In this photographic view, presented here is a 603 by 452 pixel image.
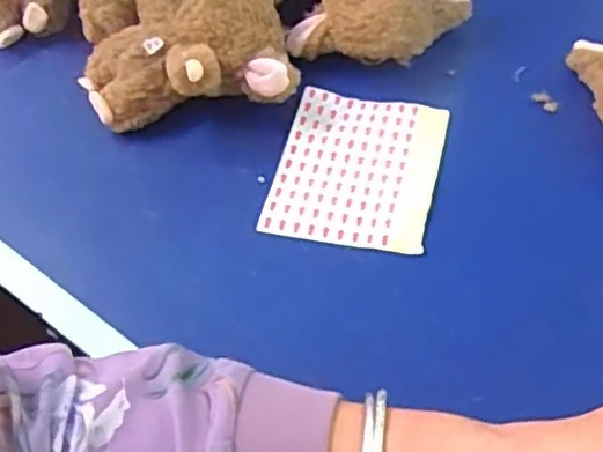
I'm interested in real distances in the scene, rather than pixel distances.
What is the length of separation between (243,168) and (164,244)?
72 millimetres

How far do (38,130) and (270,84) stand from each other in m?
0.162

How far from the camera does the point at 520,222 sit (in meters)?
0.444

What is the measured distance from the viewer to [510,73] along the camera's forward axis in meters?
0.519

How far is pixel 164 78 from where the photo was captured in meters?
0.497

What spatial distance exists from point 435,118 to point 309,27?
11.3 centimetres

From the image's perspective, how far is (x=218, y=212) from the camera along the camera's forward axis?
1.520 feet

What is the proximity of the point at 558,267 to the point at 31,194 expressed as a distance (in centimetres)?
33.0

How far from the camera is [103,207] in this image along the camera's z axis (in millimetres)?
474

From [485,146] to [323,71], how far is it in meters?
0.128

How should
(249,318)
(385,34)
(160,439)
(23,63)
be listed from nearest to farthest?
(160,439), (249,318), (385,34), (23,63)

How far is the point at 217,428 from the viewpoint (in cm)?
31.8

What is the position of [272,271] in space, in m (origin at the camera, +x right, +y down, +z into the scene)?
(-0.016, 0.026, 0.438)

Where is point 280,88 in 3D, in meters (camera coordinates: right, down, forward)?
(-0.013, -0.089, 0.483)

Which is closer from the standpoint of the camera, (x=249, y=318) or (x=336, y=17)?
(x=249, y=318)

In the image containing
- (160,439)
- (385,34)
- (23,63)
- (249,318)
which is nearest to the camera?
(160,439)

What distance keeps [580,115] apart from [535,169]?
0.062 m

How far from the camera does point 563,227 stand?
439 mm

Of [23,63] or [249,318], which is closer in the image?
[249,318]

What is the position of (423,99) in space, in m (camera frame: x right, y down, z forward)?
(0.084, -0.087, 0.508)

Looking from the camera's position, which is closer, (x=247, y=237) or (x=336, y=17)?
(x=247, y=237)

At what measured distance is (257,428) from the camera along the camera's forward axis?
0.316 metres

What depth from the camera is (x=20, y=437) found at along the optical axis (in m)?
0.313
